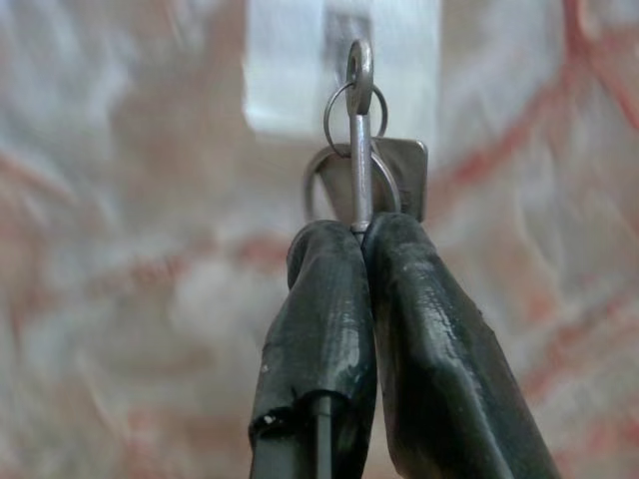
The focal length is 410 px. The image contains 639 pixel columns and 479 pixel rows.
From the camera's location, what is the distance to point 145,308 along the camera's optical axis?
209 mm

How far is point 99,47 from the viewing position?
0.17m

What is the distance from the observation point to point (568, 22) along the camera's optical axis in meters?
0.20

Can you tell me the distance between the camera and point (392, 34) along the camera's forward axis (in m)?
0.18

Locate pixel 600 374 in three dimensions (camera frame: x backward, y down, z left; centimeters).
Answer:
(-30.6, 10.8, -22.5)

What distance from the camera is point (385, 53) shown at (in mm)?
185

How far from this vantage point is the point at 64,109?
0.17 meters

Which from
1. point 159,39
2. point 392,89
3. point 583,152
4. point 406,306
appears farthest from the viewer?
point 583,152

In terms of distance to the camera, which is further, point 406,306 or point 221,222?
point 221,222

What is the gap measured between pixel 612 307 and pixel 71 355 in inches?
13.69

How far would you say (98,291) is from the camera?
0.20m

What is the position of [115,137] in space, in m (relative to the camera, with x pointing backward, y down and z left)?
(-0.178, -0.044, 0.087)

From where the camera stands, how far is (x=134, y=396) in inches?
9.00

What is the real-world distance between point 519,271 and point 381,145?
17.6 centimetres

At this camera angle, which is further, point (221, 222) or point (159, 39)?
point (221, 222)

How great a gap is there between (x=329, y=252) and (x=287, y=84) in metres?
0.13

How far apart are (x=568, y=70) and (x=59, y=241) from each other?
0.886 ft

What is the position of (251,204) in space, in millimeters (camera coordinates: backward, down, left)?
(-200, -16, 30)

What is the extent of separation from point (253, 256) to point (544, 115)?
17.5 centimetres

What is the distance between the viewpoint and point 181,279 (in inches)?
8.17

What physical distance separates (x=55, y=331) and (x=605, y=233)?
0.33 meters

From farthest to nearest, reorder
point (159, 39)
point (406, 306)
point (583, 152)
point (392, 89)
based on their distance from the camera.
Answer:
1. point (583, 152)
2. point (392, 89)
3. point (159, 39)
4. point (406, 306)

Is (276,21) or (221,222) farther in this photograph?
(221,222)
